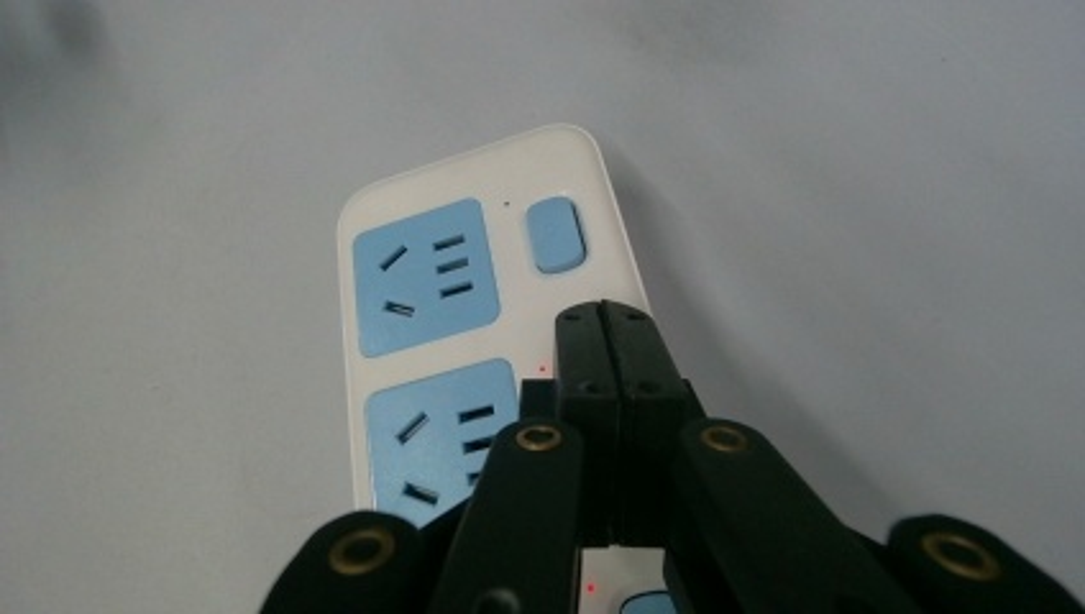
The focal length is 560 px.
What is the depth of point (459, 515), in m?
0.069
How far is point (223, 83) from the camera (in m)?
0.219
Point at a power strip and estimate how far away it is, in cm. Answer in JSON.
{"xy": [423, 295], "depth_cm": 12.8}
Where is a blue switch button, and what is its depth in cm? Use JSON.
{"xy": [556, 234], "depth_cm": 12.4}
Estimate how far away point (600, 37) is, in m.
0.182
